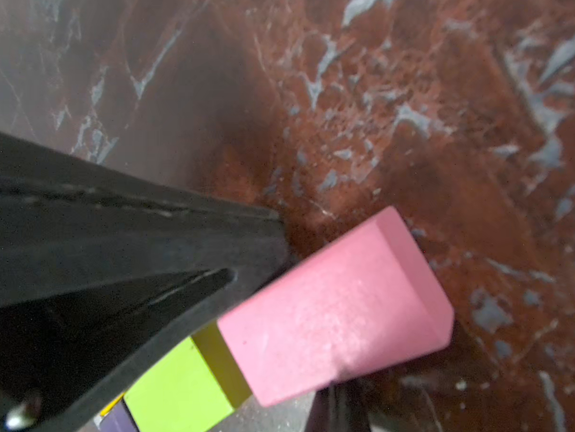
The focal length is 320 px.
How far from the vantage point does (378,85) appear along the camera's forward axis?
76 millimetres

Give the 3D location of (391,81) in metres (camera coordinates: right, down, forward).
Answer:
(0.025, -0.030, 0.074)

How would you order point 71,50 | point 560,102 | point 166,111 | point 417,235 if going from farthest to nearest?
point 71,50 > point 166,111 > point 417,235 > point 560,102

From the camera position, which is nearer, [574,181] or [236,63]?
[574,181]

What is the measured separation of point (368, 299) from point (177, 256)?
0.04m

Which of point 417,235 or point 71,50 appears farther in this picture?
point 71,50

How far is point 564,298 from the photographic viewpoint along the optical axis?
0.06m

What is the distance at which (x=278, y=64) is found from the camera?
0.301 feet

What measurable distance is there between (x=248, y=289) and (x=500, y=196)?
0.222ft

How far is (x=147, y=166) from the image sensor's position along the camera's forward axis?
136 millimetres

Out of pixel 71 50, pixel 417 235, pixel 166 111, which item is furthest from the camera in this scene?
pixel 71 50

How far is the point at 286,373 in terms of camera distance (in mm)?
89

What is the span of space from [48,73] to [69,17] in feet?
0.10

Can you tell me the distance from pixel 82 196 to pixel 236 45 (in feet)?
0.19

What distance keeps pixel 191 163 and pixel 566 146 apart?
110mm

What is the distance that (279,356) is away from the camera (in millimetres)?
89

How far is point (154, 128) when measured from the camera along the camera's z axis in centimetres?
12.9

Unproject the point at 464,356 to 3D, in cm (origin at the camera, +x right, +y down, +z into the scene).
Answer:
(4.4, 3.2, 7.5)

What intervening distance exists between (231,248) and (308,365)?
35 millimetres

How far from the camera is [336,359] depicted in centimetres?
8.0

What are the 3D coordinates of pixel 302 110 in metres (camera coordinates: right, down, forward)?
(0.005, -0.028, 0.090)

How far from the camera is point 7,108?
0.655 ft

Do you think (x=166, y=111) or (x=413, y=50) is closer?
(x=413, y=50)
